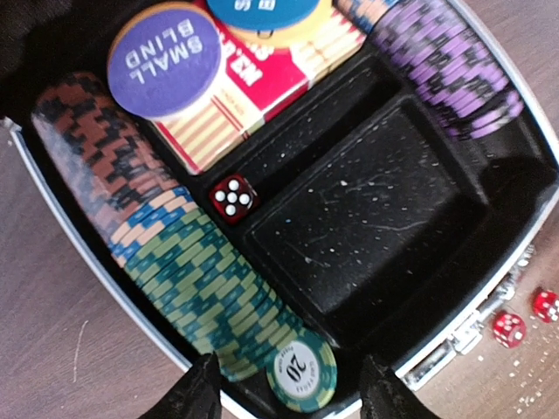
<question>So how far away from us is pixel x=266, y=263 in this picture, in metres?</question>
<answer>0.121 metres.</answer>
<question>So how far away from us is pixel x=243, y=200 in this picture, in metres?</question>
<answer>0.114 metres.</answer>
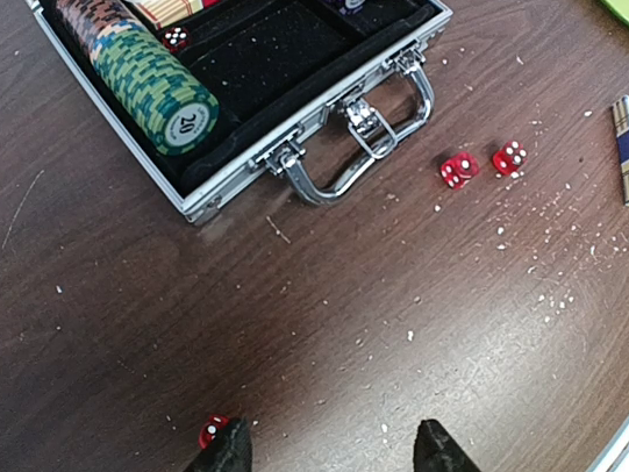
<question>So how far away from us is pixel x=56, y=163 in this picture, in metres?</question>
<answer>0.207 metres.</answer>
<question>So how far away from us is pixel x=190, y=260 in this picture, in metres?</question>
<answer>0.198 metres.</answer>
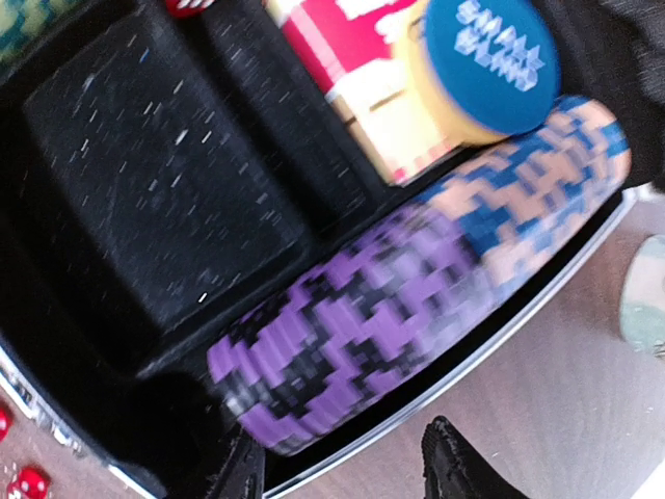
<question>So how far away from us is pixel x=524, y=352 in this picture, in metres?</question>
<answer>0.143 metres.</answer>
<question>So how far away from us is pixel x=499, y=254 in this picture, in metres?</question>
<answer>0.076 metres.</answer>
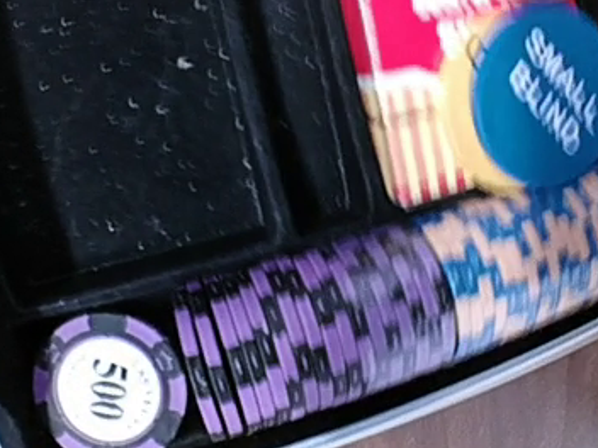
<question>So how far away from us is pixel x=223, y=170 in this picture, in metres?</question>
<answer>0.148 metres.</answer>
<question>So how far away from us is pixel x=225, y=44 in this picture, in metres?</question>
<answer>0.140 metres.</answer>
